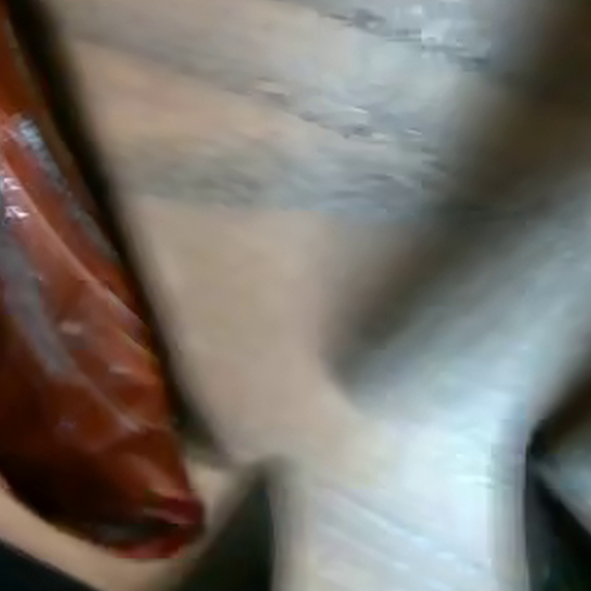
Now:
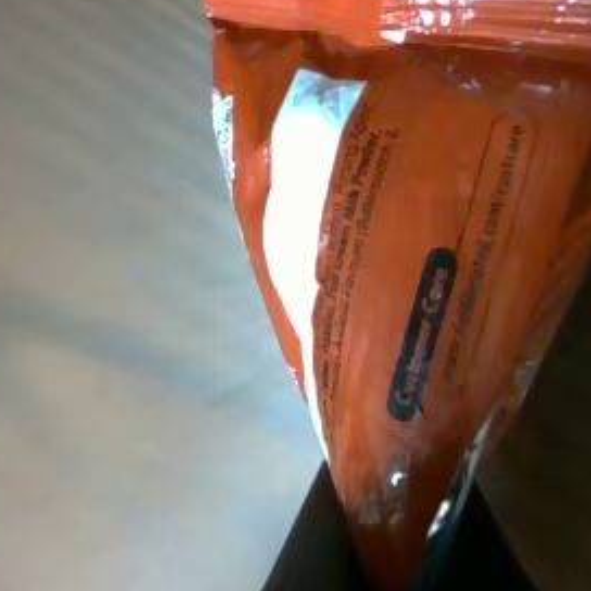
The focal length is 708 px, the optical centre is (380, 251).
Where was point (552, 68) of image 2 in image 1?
out of view
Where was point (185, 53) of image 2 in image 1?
out of view
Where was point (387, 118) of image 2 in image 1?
out of view
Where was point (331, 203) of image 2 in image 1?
out of view
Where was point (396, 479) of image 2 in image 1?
moved
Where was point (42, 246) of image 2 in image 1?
out of view
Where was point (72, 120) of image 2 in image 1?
out of view
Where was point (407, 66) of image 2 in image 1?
out of view
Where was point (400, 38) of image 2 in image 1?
out of view
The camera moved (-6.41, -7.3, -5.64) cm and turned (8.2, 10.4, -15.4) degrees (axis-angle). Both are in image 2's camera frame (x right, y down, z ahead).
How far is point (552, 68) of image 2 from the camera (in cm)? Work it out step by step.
In image 1: out of view, so can't triangulate
Depth by eye: about 6.9 cm
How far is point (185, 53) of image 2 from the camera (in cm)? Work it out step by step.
In image 1: out of view, so can't triangulate
Depth by eye: about 11.6 cm
